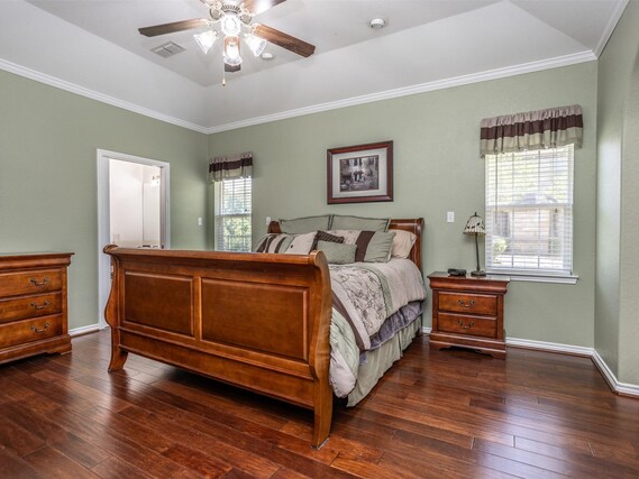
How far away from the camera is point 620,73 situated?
2.53 metres

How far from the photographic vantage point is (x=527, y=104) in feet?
11.2

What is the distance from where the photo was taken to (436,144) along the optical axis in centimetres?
380

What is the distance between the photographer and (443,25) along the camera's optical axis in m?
3.13

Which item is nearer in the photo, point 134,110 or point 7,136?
point 7,136

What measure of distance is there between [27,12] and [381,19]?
9.86 feet

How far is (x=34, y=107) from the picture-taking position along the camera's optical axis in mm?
3433

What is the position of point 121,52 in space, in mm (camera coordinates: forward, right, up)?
(3600, -2057, 1950)

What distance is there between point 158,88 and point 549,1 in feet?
13.2

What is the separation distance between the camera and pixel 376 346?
237 centimetres

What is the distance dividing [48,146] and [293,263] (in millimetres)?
3375

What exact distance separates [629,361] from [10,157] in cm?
534

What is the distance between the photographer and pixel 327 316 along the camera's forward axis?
179 cm

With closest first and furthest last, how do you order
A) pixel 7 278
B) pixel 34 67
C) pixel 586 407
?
1. pixel 586 407
2. pixel 7 278
3. pixel 34 67

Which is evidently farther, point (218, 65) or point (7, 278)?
point (218, 65)

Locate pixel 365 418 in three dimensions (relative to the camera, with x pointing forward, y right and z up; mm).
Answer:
(2058, 269, -1055)

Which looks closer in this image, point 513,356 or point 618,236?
point 618,236

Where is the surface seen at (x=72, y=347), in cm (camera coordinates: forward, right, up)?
(335, -240, -105)

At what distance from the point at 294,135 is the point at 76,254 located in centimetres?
293

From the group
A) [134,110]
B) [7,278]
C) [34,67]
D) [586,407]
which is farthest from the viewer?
[134,110]

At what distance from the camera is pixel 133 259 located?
2.66 m

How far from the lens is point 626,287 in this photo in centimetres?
238

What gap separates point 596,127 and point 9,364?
215 inches
